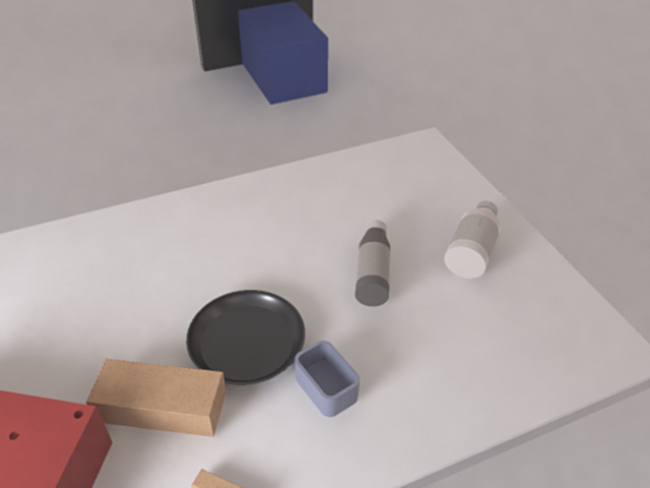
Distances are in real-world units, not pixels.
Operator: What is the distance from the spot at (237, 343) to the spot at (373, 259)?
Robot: 19.8 cm
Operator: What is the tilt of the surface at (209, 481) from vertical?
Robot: 90 degrees
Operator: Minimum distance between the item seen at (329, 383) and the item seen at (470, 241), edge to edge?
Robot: 21.1 cm
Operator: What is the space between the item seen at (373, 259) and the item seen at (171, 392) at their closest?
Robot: 19.5 cm
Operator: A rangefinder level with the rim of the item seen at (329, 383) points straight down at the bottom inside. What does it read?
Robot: 3.2 cm
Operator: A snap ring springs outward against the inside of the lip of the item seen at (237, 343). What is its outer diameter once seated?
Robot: 13.4 cm
